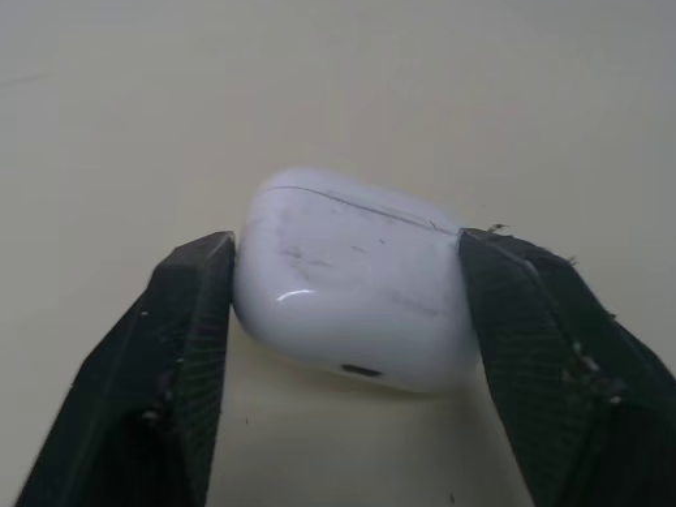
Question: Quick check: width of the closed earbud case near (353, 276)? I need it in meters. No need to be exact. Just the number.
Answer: 0.04

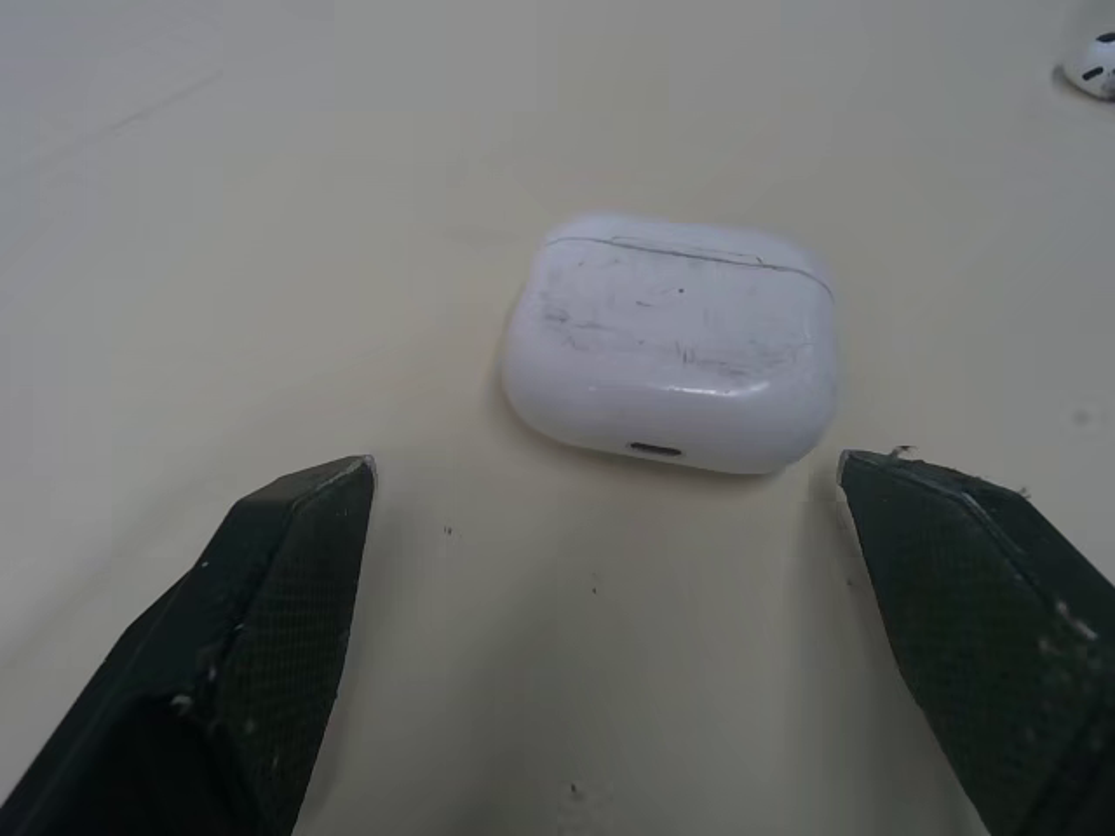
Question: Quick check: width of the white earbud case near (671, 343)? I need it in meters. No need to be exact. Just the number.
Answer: 0.05

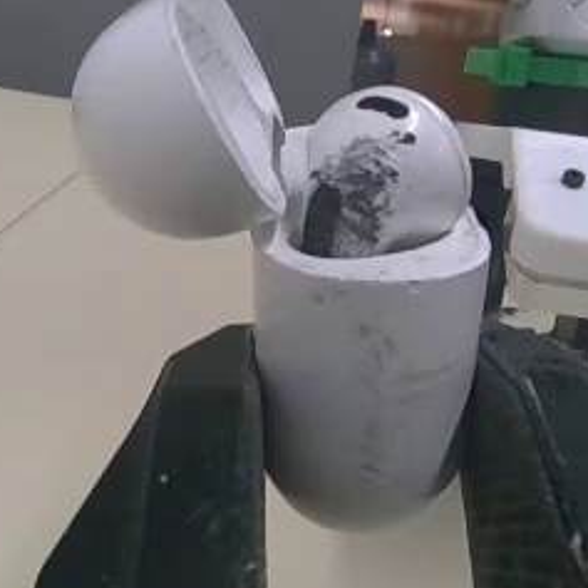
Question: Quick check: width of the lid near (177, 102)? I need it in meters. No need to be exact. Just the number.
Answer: 0.02

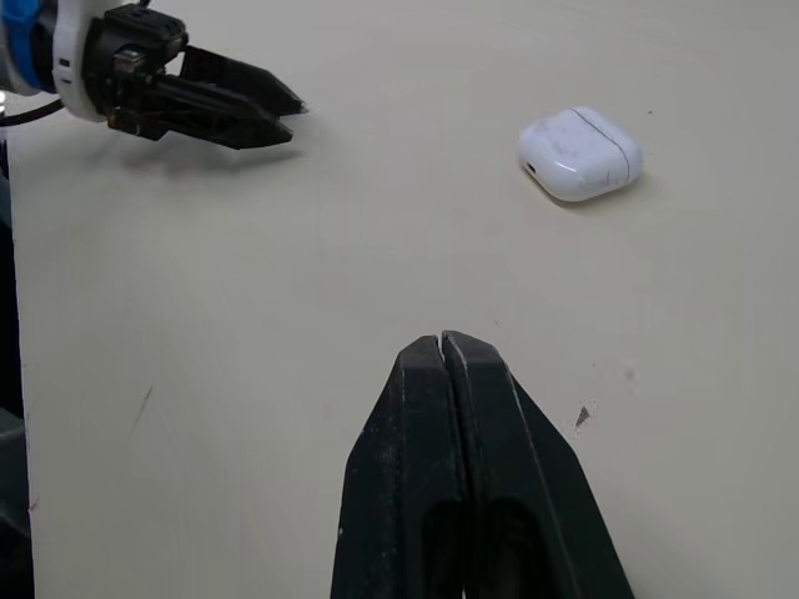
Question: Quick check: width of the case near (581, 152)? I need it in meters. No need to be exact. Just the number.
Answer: 0.05

